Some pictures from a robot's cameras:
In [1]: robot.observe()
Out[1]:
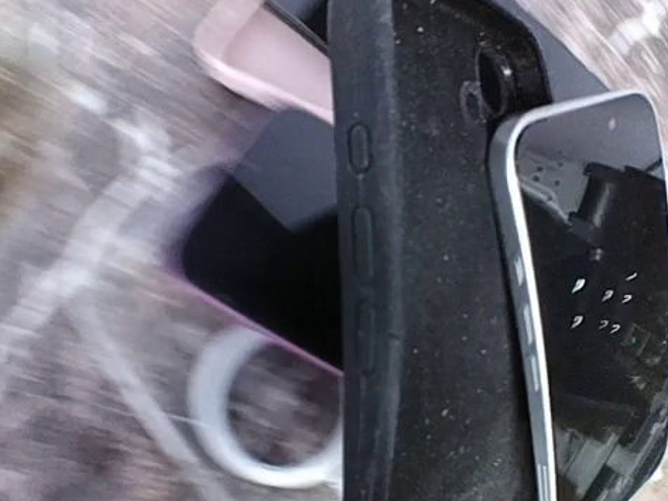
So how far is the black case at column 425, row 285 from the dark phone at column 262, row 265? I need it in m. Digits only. 0.061
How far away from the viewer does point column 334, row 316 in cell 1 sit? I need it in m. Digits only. 0.138
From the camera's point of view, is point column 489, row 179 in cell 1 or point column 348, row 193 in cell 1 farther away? point column 489, row 179 in cell 1
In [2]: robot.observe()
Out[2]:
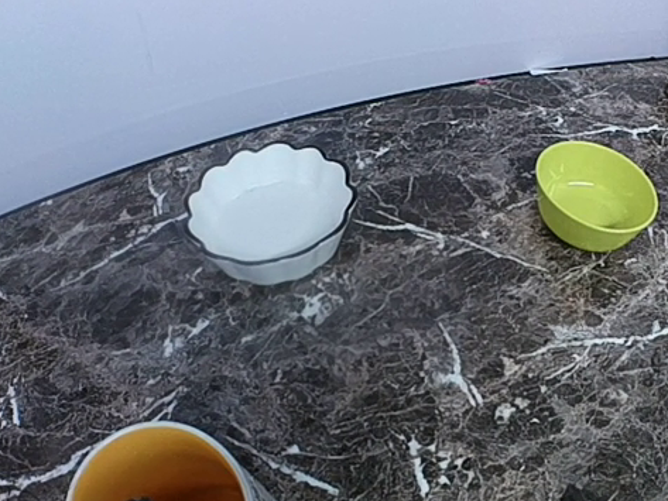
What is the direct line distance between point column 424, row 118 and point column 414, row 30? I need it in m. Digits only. 0.109
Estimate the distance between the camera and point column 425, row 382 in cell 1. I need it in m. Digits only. 0.092
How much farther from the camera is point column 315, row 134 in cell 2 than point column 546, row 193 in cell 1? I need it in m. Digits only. 0.404
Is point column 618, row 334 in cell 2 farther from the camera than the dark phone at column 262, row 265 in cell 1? yes
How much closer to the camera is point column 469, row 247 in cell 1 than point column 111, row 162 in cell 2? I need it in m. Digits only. 0.419
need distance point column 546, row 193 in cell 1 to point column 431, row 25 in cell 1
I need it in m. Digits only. 0.047
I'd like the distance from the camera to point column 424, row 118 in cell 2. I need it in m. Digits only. 0.520
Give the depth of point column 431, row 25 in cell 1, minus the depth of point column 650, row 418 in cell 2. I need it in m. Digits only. -0.196
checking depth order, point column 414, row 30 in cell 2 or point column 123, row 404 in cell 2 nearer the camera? point column 123, row 404 in cell 2
